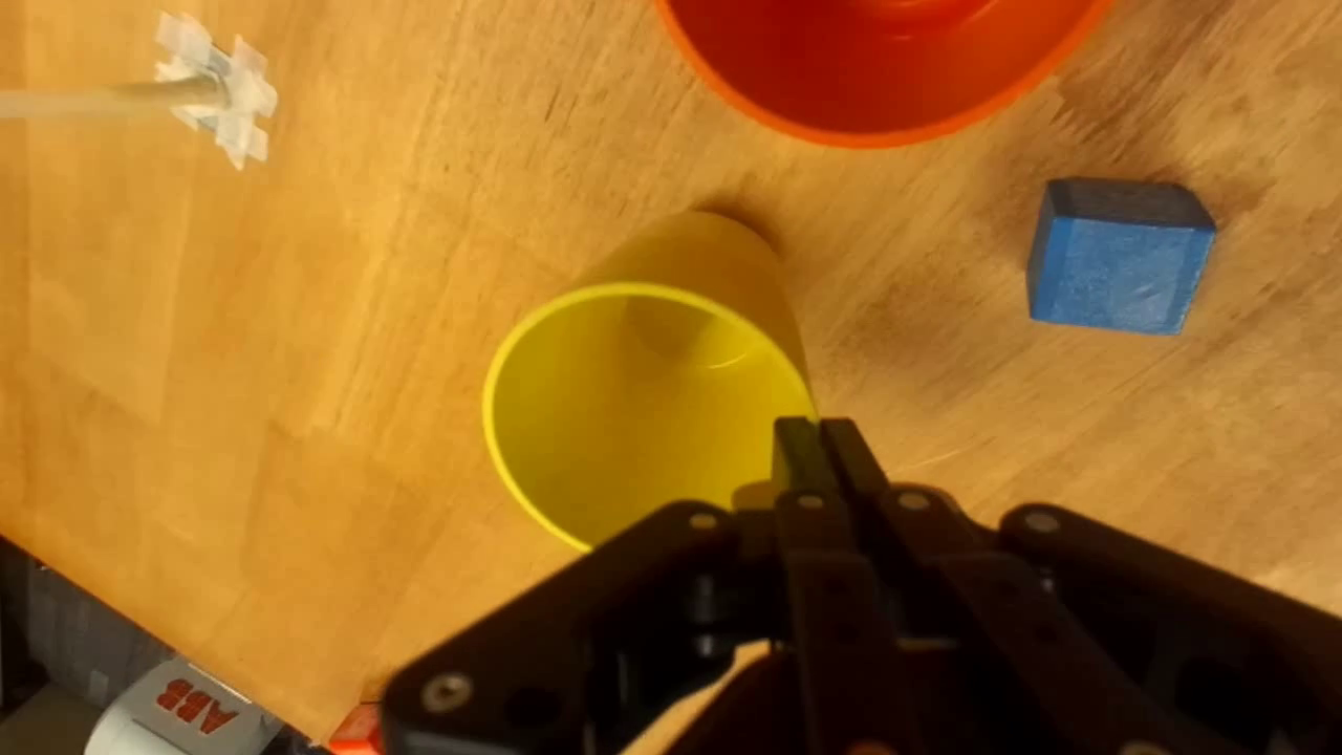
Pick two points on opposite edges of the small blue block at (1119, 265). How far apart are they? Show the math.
Actual span ≈ 3.8 cm
Endpoints: (1112, 330), (1129, 181)
Apparent span = √((1129 − 1112)² + (330 − 181)²) = 150 px
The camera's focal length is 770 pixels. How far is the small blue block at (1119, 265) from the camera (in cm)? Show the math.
Distance from the camera = focal length × actual span / apparent span = 770 × 3.8 / 150 = 19.5 cm
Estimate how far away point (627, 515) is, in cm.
20.1
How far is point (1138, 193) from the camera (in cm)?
19.1
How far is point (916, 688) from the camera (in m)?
0.086
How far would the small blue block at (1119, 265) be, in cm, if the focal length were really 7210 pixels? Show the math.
Distance from the camera = focal length × actual span / apparent span = 7210 × 3.8 / 150 = 182.7 cm
